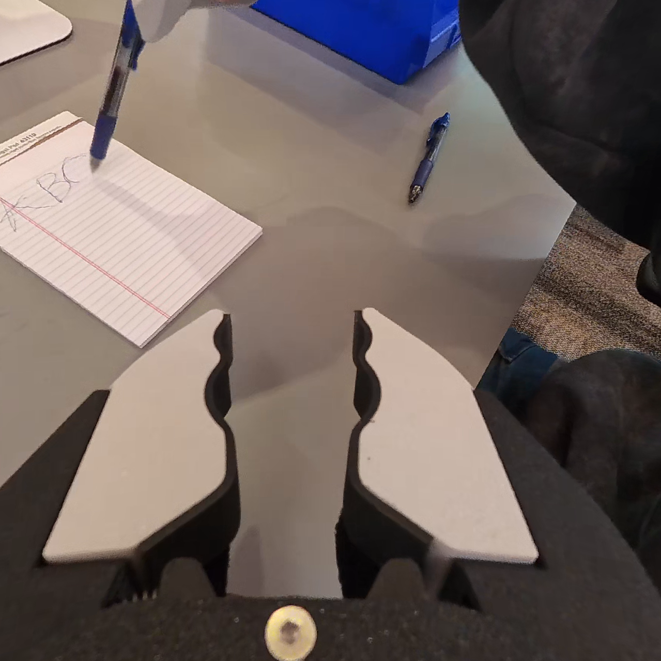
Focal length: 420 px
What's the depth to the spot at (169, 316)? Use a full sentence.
The distance between the lens and the spot at (169, 316) is 26.1 centimeters.

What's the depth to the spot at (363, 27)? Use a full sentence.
The distance between the lens and the spot at (363, 27) is 43.3 centimeters.

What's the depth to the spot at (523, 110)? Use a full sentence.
The distance between the lens and the spot at (523, 110) is 25.4 centimeters.

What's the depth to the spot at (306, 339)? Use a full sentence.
The distance between the lens and the spot at (306, 339) is 27.6 centimeters.

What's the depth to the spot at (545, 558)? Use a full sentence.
The distance between the lens and the spot at (545, 558) is 6.2 centimeters.

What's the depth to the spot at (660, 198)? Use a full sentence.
The distance between the lens and the spot at (660, 198) is 27.7 centimeters.

